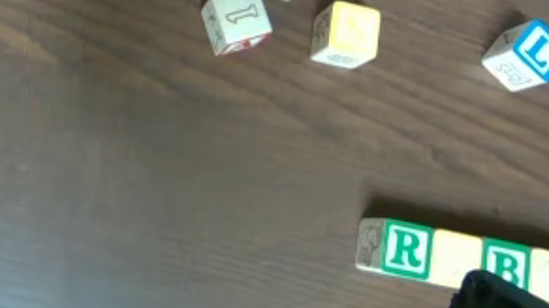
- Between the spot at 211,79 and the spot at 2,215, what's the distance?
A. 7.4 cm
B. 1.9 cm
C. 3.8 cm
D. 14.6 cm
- D.
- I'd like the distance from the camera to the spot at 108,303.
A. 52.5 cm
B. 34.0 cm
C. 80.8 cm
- B.
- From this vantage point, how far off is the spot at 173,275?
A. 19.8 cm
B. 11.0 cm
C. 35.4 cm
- C.
